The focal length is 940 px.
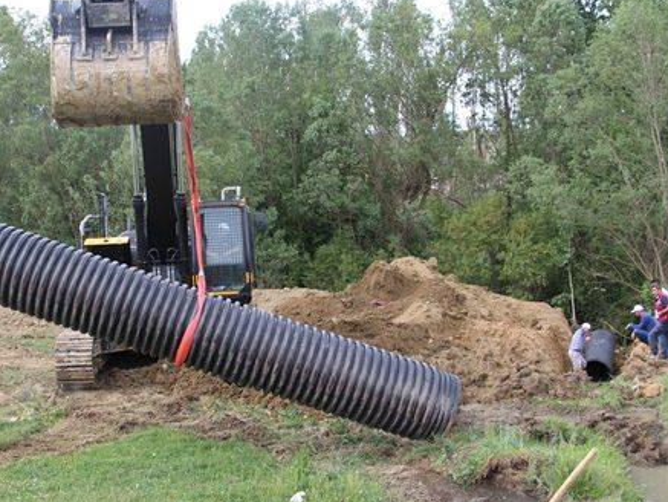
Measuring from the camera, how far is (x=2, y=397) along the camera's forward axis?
12152mm

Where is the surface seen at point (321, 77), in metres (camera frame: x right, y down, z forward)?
(-0.46, -6.48, 35.29)

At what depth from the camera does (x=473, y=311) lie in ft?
55.1

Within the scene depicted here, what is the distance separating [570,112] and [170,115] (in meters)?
20.4

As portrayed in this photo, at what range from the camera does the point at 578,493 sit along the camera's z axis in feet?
24.9

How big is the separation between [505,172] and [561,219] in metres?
5.97

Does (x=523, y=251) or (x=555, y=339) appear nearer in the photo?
(x=555, y=339)

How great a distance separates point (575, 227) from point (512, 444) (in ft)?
65.8

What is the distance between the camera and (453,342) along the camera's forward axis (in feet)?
45.1

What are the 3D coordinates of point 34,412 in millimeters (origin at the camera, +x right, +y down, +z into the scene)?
(-3525, 1897, 10876)

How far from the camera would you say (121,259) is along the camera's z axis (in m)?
12.6

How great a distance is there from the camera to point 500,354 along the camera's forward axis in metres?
13.3

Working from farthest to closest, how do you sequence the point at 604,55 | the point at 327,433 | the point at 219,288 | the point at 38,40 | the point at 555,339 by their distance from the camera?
1. the point at 38,40
2. the point at 604,55
3. the point at 555,339
4. the point at 219,288
5. the point at 327,433

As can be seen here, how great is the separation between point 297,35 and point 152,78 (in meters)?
28.9

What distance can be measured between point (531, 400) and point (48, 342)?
36.0 ft

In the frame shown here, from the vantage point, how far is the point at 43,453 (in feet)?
29.5

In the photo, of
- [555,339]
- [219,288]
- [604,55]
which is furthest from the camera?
[604,55]

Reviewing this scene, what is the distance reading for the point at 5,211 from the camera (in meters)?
29.8

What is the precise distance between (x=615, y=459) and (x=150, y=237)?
6.65m

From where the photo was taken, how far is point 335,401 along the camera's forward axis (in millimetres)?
8715

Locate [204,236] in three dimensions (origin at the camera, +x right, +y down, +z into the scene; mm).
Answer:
(-1818, -203, 13088)

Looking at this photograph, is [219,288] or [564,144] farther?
[564,144]

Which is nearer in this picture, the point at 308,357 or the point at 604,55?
the point at 308,357
